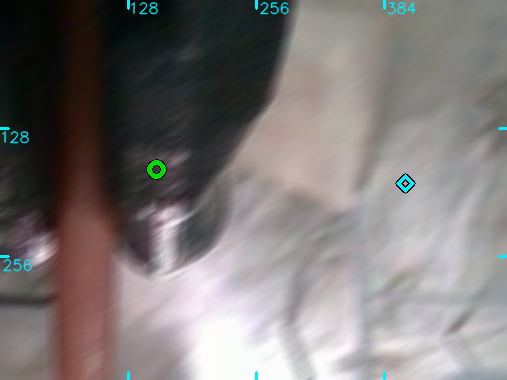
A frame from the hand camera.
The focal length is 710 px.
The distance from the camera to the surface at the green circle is 0.069 m.
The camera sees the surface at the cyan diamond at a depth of 1.256 m.
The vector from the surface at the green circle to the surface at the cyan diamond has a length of 1.216 m.
